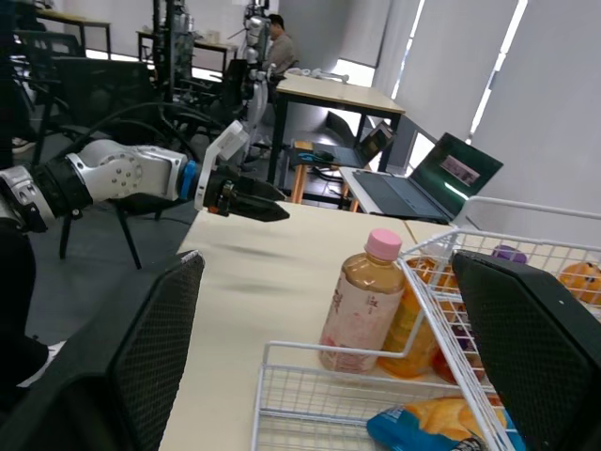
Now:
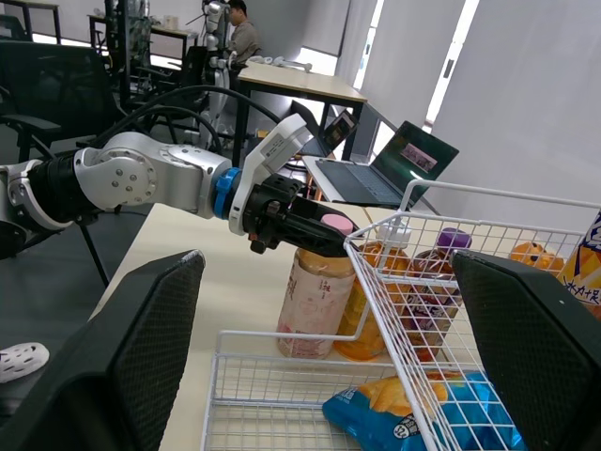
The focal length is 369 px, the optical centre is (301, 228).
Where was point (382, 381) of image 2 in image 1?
[432, 402]
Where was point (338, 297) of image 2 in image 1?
[385, 312]
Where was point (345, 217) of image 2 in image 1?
[392, 232]
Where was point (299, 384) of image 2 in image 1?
[342, 399]
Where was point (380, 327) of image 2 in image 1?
[442, 347]
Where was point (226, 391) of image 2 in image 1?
[271, 402]
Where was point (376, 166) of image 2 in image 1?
[414, 179]
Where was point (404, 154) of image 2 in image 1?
[444, 167]
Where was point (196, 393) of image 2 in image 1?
[241, 401]
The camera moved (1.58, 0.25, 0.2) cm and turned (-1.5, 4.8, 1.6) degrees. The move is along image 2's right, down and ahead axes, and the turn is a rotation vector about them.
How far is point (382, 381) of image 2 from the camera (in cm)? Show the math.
Match in image 1: (432, 402)
Lens distortion: small
Without the rotation = (432, 402) rotated by (1.5, -4.8, -1.6) degrees = (401, 383)
Disparity in x = 401 - 382 = 19 px
Pixels from centre = 401 - 301 = 100 px
Depth = (focal length * move right - pixels from centre * move ahead) / disparity = (369 * 1.58 - 100 * 0.2) / 19 = (583.02 - 20) / 19 = 563.02 / 19 = 29.6 cm
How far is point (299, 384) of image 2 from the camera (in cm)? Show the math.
Match in image 1: (342, 399)
Lens distortion: small
Without the rotation = (342, 399) rotated by (1.5, -4.8, -1.6) degrees = (315, 386)
Disparity in x = 315 - 299 = 16 px
Pixels from centre = 315 - 301 = 14 px
Depth = (focal length * move right - pixels from centre * move ahead) / disparity = (369 * 1.58 - 14 * 0.2) / 16 = (583.02 - 2.8) / 16 = 580.22 / 16 = 36.3 cm
